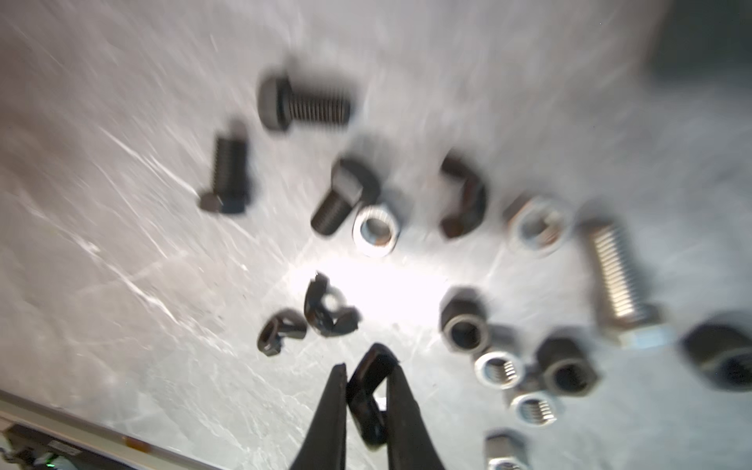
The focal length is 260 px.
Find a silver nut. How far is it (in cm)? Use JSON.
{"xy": [377, 226], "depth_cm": 13.8}
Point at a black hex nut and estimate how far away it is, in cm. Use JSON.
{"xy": [570, 377], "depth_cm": 13.2}
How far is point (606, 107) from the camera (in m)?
0.108
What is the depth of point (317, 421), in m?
0.069
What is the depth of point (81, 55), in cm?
15.9
